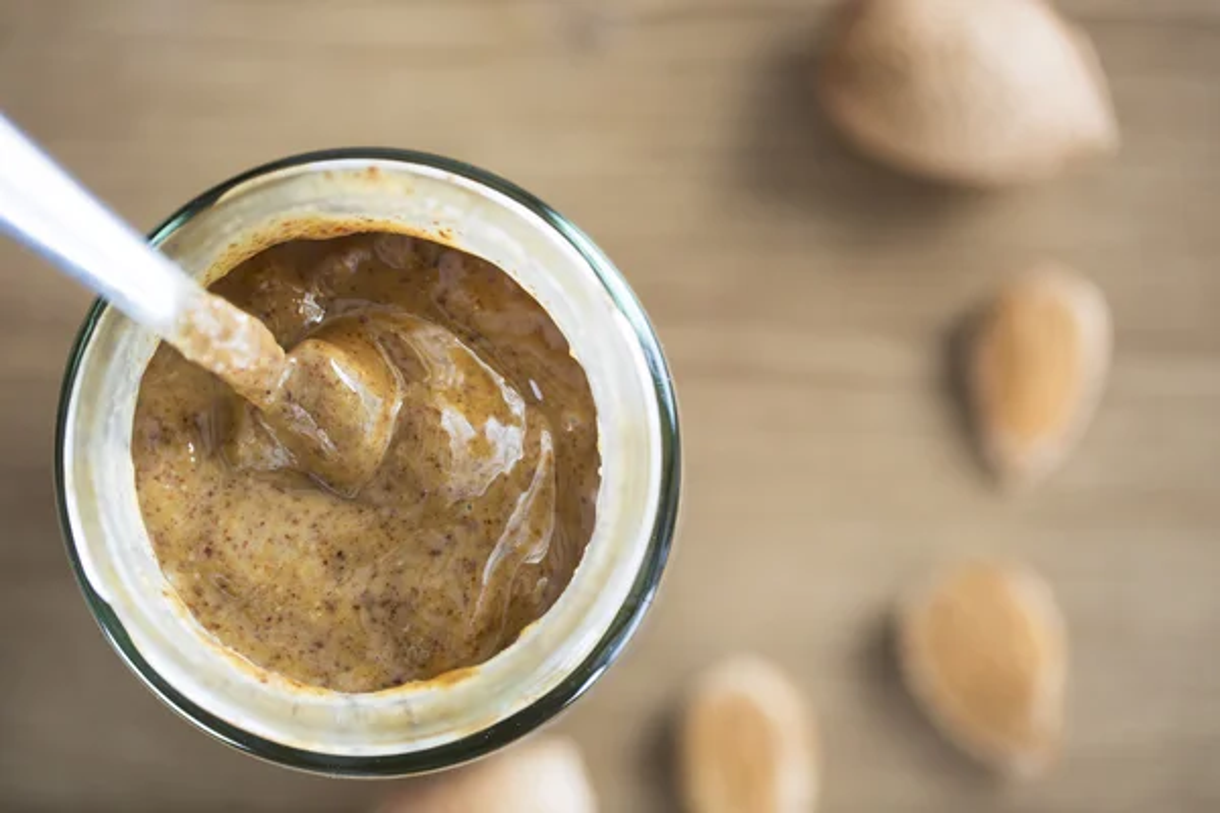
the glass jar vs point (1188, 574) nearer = The glass jar
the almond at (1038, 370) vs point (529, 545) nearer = Point (529, 545)
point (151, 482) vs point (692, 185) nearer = Point (151, 482)
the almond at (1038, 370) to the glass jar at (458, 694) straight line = 89 millimeters
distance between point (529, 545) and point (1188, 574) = 92 millimeters
